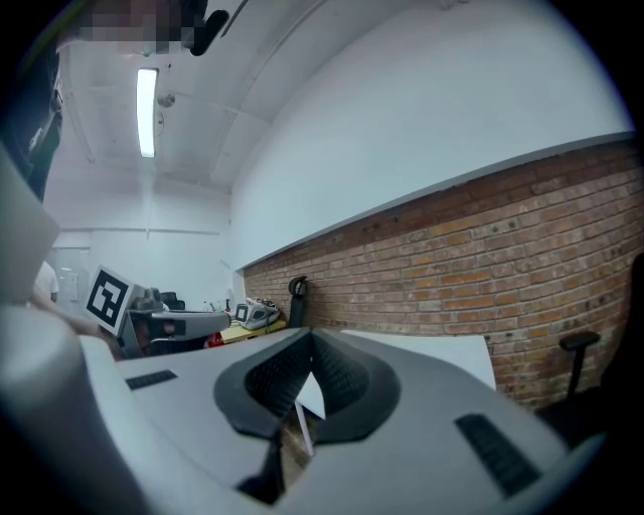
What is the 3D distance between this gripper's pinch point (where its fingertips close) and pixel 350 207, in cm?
77.0

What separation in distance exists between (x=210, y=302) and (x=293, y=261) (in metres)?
1.690

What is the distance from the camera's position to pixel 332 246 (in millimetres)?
1061

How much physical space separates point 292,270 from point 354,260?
0.672m

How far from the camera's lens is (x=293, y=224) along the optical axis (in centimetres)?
115.1

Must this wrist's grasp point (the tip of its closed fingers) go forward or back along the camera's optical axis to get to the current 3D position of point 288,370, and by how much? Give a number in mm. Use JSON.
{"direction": "back", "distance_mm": 24}

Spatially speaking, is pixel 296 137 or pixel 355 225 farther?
pixel 296 137

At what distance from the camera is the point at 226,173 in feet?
7.373

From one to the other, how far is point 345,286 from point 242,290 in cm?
205.1

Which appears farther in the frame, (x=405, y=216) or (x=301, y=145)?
(x=301, y=145)

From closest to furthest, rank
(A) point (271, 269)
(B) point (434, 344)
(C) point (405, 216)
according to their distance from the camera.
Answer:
(B) point (434, 344), (C) point (405, 216), (A) point (271, 269)

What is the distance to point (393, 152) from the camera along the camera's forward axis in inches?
23.53

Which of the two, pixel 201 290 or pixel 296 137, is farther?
pixel 201 290

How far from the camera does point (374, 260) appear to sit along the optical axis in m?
0.838

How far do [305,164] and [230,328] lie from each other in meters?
1.596

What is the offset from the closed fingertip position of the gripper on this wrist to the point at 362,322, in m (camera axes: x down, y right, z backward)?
(0.354, 0.289, -0.778)

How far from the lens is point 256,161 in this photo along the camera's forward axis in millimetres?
1775

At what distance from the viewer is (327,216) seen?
0.900 meters

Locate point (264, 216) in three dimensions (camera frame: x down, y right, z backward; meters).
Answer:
(-0.420, -0.556, -1.522)

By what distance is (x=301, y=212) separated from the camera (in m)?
1.082

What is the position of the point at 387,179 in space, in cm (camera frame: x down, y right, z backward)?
(-36.1, 32.9, -63.1)

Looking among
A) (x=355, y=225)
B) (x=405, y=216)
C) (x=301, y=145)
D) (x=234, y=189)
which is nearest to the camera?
(x=405, y=216)

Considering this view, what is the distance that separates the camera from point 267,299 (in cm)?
180.1

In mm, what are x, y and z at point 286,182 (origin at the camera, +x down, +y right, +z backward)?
(-644, -268, -1232)

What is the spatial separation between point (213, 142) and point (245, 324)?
238.9cm

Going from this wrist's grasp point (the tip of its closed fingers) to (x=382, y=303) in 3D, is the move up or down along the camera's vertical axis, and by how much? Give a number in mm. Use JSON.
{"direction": "down", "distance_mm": 207}

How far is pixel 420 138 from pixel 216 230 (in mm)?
2864
